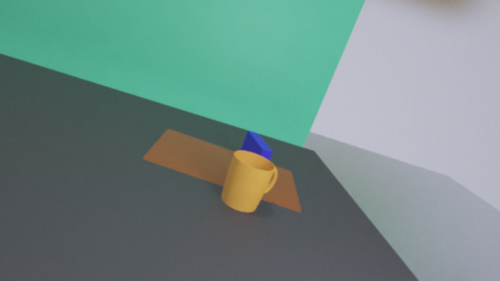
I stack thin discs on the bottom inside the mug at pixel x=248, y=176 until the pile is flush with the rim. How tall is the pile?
8.6 cm
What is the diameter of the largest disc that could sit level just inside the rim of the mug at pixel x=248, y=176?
7.9 cm
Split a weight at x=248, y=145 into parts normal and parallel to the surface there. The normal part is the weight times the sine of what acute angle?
0°
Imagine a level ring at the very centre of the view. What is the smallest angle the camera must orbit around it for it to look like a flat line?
16°
